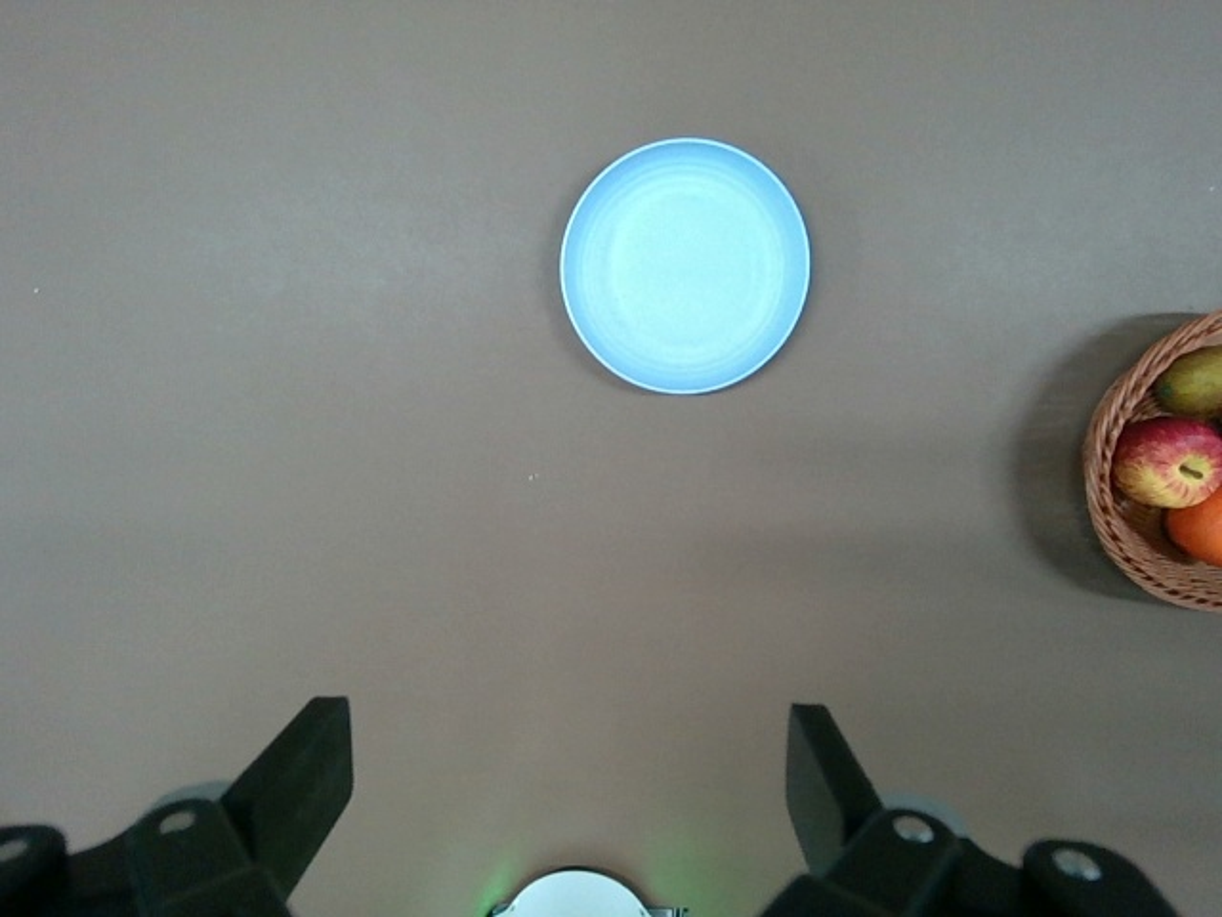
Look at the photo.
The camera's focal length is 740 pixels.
### the move from the apple seen at (x=1169, y=457) to the light blue plate seen at (x=684, y=253) in camera left/right, up/down, forward/back? [inches] A rough figure will do. Positive means right and up and forward. Format: JSON
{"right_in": -14, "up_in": 7, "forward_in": 2}

### For grasp planning: is the width of the light blue plate seen at (x=684, y=253) less than 13 in? Format: JSON
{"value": true}

